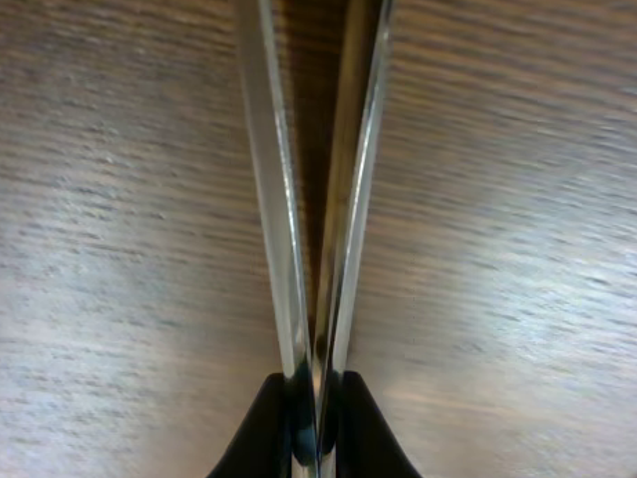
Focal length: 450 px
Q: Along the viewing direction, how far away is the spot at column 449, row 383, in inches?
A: That's 4.0 inches.
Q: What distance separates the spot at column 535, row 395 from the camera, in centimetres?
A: Its depth is about 10.2 centimetres.
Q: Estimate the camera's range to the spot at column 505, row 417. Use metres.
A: The depth is 0.108 metres.
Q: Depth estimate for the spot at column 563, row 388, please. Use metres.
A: Depth: 0.101 metres.
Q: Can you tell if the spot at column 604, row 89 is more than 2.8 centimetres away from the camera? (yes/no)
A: yes
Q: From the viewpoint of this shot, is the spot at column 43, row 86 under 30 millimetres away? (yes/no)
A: no
